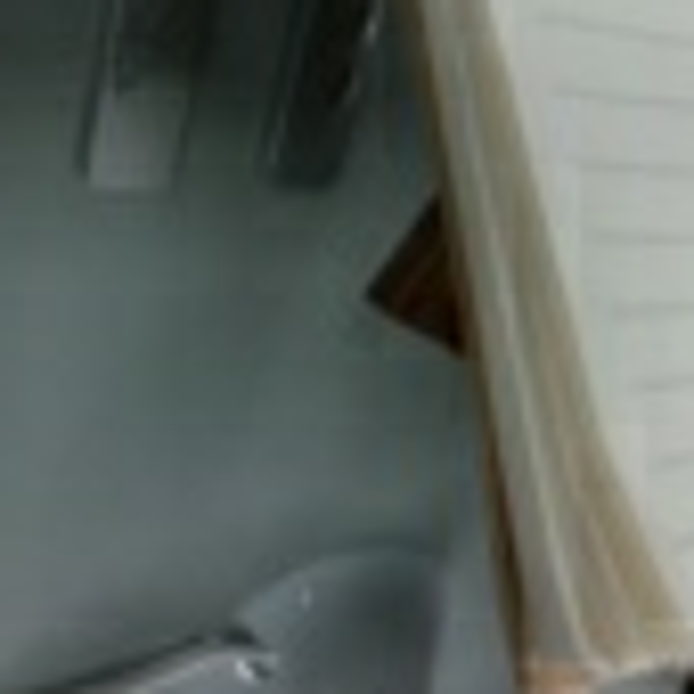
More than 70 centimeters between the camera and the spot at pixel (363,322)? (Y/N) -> N
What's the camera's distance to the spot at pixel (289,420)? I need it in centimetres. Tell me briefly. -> Looks like 35.9 centimeters.
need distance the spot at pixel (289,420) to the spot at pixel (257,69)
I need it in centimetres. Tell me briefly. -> Straight line: 11.0 centimeters.
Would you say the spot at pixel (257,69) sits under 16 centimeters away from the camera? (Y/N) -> N
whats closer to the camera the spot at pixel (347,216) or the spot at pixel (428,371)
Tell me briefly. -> That's the spot at pixel (347,216).
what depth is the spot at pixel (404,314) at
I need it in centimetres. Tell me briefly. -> It's roughly 35.8 centimeters from the lens.
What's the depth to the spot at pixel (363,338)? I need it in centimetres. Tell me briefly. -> About 36.0 centimeters from the camera.
